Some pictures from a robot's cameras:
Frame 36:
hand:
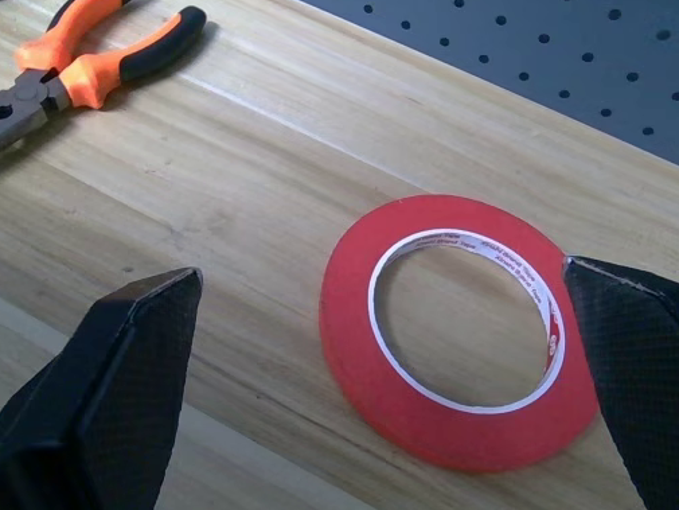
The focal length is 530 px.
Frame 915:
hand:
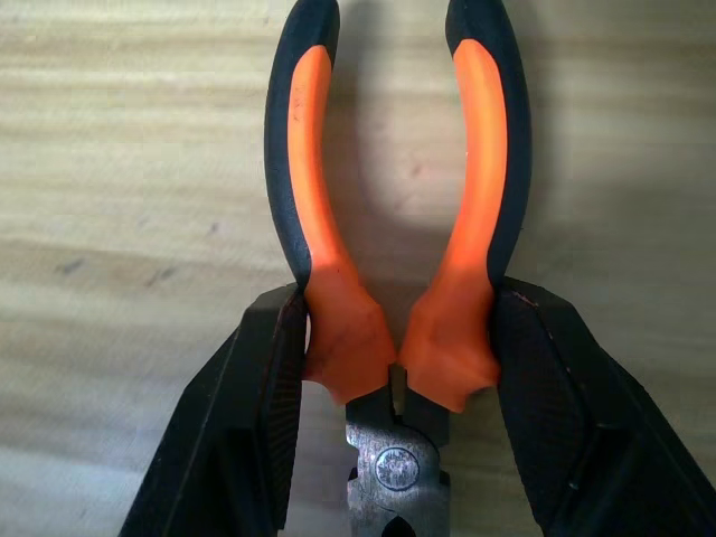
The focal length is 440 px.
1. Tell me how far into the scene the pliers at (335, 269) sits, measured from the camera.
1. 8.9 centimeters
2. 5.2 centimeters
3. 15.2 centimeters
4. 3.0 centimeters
1
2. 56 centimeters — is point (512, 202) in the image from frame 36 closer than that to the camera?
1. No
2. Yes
2
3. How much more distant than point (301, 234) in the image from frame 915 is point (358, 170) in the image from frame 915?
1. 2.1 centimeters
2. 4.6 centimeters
1
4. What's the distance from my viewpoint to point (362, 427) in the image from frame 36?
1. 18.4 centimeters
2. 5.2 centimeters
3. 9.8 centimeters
1
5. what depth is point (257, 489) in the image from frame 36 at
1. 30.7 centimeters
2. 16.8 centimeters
2
